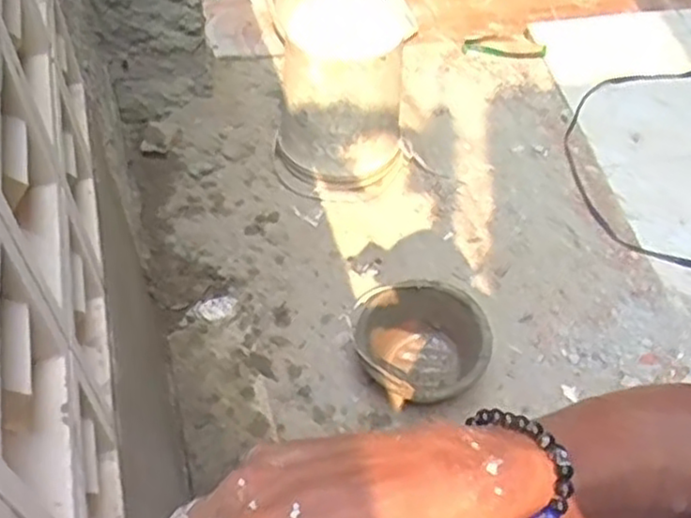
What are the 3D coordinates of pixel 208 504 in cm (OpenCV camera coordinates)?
(-5.7, 10.2, 30.4)

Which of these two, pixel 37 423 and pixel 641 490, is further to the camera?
pixel 37 423

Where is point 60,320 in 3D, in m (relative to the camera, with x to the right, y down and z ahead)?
(-0.241, 0.052, 0.619)

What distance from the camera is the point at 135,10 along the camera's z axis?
159.4cm

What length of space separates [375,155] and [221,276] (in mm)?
443

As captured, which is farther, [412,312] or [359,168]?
[359,168]

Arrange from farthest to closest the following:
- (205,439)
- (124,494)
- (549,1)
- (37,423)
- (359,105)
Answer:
(549,1) → (359,105) → (205,439) → (124,494) → (37,423)

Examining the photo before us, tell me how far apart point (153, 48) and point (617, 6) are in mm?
1455

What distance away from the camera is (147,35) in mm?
1655

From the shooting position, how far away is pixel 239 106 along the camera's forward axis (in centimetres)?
186.2

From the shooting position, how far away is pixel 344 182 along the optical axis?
67.69 inches

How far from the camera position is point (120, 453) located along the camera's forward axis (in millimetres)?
784

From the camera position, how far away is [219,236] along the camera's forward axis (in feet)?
5.39

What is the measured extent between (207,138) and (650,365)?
3.740ft

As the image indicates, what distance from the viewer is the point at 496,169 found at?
5.908 ft

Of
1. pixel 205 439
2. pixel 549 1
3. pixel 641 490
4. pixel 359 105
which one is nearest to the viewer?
pixel 641 490

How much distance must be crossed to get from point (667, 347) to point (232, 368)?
0.92 m

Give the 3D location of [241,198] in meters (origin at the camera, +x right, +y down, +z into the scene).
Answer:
(-0.243, -0.141, 1.727)

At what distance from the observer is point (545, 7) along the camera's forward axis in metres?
2.24

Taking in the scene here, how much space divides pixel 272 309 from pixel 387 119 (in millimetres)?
491

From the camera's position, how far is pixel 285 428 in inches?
54.62

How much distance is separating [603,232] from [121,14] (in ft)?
3.88

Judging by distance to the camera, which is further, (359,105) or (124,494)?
(359,105)
